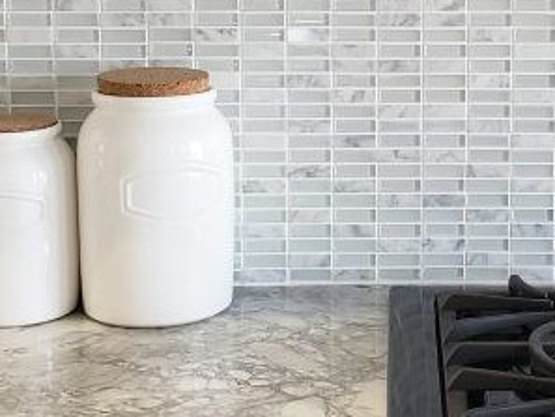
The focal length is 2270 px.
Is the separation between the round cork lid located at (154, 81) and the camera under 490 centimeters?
yes

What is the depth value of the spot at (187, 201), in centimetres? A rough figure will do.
232

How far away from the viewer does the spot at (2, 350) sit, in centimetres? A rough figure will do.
227

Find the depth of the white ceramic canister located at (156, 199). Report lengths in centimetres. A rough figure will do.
231

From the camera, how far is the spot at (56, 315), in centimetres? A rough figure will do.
236

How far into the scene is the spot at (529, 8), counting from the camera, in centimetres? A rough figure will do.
242

